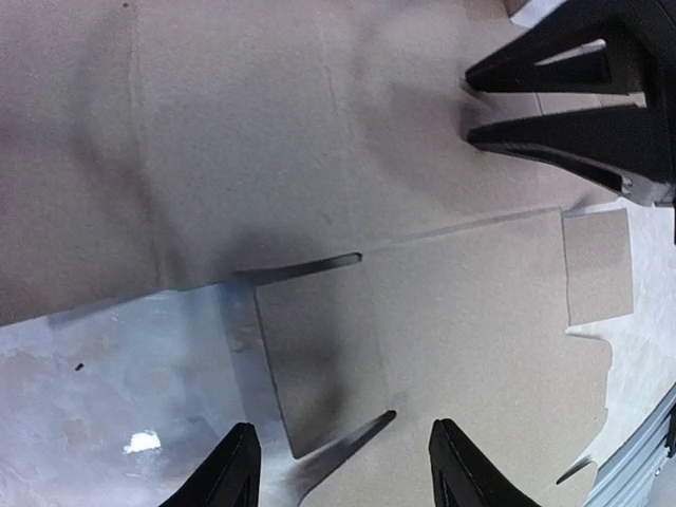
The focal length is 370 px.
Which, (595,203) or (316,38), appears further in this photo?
(595,203)

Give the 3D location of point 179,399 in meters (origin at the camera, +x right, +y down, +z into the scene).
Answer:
(-0.053, 0.048, 0.109)

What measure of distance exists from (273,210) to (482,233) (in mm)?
85

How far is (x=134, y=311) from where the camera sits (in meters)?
0.104

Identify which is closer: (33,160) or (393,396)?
(33,160)

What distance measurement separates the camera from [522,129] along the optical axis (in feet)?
0.362

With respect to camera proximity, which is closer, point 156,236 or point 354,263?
point 156,236

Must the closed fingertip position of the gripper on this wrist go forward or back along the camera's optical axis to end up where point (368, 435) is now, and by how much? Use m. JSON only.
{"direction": "forward", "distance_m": 0.036}

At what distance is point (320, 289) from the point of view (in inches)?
4.85

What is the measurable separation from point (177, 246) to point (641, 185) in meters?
0.145

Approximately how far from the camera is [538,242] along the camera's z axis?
0.157m

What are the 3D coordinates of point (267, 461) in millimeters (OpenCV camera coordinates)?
(-26, 74, 119)

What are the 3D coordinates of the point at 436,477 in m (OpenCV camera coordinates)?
(0.026, 0.060, 0.086)

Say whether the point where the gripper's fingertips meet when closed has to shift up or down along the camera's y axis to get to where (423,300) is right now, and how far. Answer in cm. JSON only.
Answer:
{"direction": "up", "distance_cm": 3.3}

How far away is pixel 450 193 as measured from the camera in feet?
0.459

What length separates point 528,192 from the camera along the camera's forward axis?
0.155 metres

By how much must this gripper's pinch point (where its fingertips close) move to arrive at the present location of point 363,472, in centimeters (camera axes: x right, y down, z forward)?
(0.9, 3.5, 3.6)

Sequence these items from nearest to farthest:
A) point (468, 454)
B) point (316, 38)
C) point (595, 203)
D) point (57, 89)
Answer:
1. point (468, 454)
2. point (57, 89)
3. point (316, 38)
4. point (595, 203)

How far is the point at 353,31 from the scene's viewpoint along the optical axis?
12.6cm

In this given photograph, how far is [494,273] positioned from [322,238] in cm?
7.6

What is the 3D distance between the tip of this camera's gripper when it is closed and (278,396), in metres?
0.033

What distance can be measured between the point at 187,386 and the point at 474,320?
0.112 meters

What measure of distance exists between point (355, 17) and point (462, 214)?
0.293 ft

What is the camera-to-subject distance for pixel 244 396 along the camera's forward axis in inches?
4.56

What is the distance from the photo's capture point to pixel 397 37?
13.2 centimetres

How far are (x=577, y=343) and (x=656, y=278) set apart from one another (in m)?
0.119

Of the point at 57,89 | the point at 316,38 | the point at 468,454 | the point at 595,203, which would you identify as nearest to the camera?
the point at 468,454
